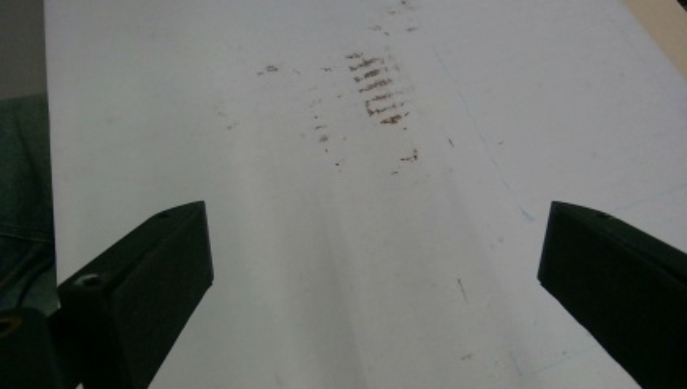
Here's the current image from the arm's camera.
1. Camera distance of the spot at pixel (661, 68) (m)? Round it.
Its depth is about 0.31 meters.
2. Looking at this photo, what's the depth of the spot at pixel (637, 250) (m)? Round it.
Approximately 0.07 meters.
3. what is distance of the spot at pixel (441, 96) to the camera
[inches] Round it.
Its depth is about 11 inches.
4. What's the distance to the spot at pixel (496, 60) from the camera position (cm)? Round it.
The camera is 30 centimeters from the spot at pixel (496, 60).
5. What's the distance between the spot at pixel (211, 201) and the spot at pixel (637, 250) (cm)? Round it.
About 22 centimeters, straight-line.
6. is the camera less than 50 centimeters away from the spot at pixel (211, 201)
yes
